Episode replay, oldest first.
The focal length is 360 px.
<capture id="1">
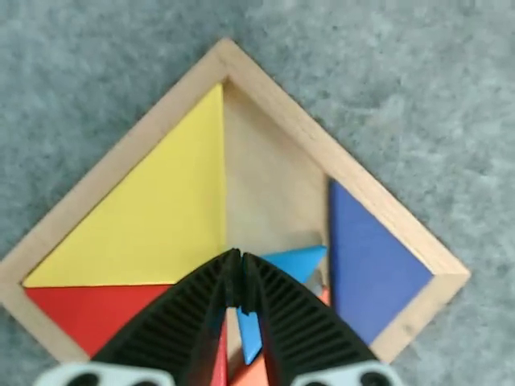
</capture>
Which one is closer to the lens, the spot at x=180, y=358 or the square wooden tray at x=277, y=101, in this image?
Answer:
The spot at x=180, y=358
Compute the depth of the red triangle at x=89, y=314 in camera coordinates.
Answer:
12.3 centimetres
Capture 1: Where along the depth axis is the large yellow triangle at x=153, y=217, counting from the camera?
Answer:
12.5 centimetres
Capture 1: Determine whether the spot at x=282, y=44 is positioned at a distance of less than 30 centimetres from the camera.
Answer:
Yep
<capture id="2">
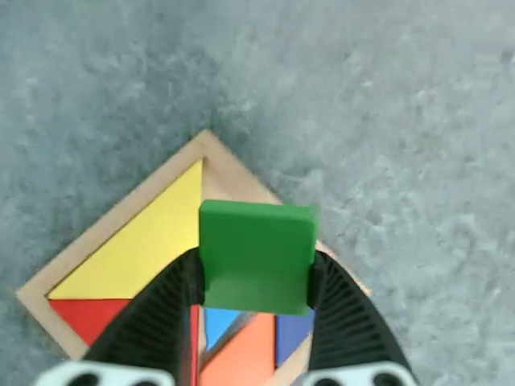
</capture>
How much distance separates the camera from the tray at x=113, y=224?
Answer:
17.6 centimetres
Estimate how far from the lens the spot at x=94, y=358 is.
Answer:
7.5 centimetres
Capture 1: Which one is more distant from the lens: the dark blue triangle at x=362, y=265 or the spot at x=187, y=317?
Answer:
The dark blue triangle at x=362, y=265
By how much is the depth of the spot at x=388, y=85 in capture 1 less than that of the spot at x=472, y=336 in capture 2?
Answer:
5.7 centimetres
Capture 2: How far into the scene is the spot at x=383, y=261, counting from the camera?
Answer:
19.6 centimetres
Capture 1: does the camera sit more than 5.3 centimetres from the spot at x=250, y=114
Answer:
Yep
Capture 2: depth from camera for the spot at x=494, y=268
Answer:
20.2 centimetres
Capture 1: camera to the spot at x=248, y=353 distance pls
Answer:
12.4 centimetres
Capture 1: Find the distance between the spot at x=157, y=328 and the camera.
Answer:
8.7 centimetres
